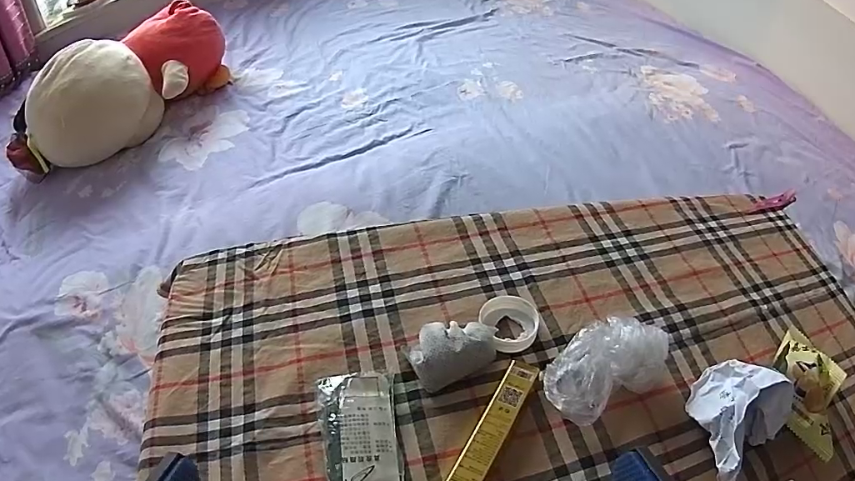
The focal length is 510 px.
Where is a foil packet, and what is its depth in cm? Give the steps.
Pixel: (365, 443)
Endpoints: (324, 450), (399, 441)
Span in pixels = sqrt((399 - 324)^2 + (450 - 441)^2) = 76 px
Real span ≈ 4.3 cm
Distance = focal length * real span / span in pixels = 510 * 4.3 / 76 = 28.9 cm
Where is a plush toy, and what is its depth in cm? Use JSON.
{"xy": [119, 97], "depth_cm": 81.6}
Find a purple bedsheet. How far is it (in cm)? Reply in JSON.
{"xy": [494, 97], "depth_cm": 95.7}
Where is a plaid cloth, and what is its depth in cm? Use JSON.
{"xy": [661, 255], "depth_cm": 37.3}
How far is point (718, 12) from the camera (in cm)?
104.0
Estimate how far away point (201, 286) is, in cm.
37.9
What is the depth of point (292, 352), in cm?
33.2
